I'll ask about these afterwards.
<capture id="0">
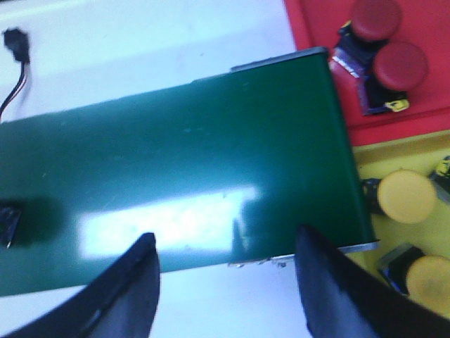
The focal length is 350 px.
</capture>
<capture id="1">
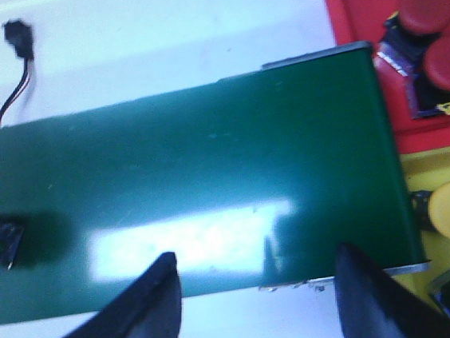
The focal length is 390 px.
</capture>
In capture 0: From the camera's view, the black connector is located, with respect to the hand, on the left.
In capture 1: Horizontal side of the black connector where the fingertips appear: right
